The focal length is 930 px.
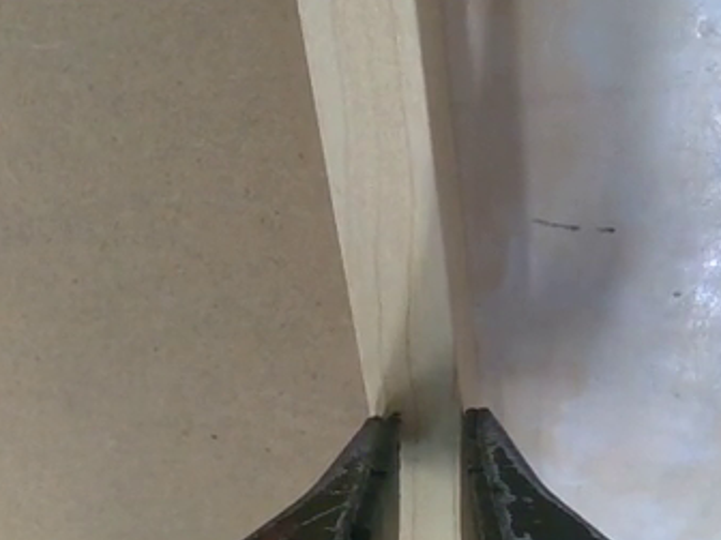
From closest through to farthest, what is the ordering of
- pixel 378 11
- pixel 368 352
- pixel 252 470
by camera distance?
1. pixel 378 11
2. pixel 368 352
3. pixel 252 470

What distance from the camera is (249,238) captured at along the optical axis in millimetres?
152

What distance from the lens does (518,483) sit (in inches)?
4.21

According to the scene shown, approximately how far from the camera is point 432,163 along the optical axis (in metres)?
0.134

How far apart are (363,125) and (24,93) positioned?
0.054 meters

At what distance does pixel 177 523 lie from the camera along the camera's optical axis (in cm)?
19.2

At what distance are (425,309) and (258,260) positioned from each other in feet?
0.096

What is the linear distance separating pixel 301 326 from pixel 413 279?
26 millimetres

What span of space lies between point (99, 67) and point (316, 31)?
36mm

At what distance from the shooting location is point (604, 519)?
0.168 m

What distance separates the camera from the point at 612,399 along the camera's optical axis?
155 mm

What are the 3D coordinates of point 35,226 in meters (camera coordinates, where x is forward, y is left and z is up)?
(0.160, 0.053, 0.007)

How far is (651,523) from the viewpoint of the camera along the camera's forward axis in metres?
0.166

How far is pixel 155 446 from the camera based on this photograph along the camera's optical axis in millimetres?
181

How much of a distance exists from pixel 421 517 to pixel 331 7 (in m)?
0.089

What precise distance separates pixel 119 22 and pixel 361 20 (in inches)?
1.46

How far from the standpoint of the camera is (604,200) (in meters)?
0.137

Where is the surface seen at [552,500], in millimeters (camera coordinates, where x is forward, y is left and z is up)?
(100, -21, -26)

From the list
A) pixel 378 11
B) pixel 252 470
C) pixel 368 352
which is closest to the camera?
pixel 378 11

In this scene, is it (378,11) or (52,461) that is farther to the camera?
(52,461)

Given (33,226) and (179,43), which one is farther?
(33,226)

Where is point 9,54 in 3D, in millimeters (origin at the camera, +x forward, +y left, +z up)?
(145, 52, 32)

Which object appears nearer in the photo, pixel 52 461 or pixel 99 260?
pixel 99 260
